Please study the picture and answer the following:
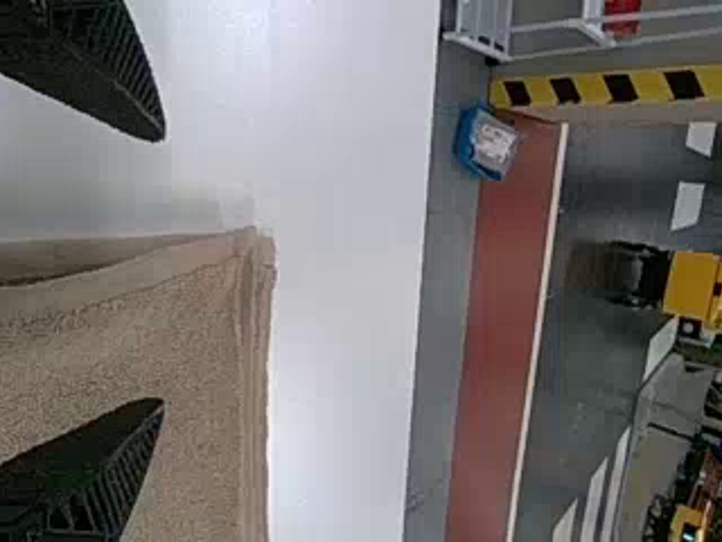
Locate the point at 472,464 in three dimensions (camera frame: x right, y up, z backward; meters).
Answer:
(0.580, -1.006, -2.541)

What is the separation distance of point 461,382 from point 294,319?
2.077 meters

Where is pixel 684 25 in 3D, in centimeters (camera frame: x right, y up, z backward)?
(98.6, 74.7, -146.9)

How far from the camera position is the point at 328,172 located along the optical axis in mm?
336

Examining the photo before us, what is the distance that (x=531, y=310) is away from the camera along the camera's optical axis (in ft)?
9.120

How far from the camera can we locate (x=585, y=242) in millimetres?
3314

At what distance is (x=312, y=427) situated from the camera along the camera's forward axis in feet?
1.201

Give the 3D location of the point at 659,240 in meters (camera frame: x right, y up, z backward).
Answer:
(3.172, 0.324, -5.152)

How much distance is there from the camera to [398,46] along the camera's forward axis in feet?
1.199

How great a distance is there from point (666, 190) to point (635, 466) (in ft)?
11.473

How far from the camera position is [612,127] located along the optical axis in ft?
10.830

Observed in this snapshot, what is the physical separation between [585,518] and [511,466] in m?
2.393

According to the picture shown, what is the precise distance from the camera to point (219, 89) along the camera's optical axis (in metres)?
0.271

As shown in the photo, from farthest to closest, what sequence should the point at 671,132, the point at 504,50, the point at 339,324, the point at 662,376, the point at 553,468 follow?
the point at 662,376 → the point at 671,132 → the point at 553,468 → the point at 504,50 → the point at 339,324

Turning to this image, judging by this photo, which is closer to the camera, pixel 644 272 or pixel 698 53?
pixel 698 53

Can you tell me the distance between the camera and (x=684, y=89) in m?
1.545

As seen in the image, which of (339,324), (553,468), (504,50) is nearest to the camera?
(339,324)

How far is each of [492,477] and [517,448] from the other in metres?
0.329

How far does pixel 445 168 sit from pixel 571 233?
1598 millimetres

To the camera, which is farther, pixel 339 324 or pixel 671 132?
pixel 671 132

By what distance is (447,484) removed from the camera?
2323 mm

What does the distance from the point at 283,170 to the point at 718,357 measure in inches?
339.69

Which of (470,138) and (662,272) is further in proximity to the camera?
(662,272)
